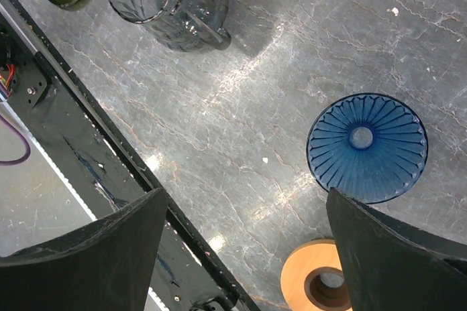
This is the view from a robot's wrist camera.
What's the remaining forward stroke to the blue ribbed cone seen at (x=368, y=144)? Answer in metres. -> 0.128 metres in the pointing direction.
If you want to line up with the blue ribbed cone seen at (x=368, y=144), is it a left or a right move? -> Confirmed: right.
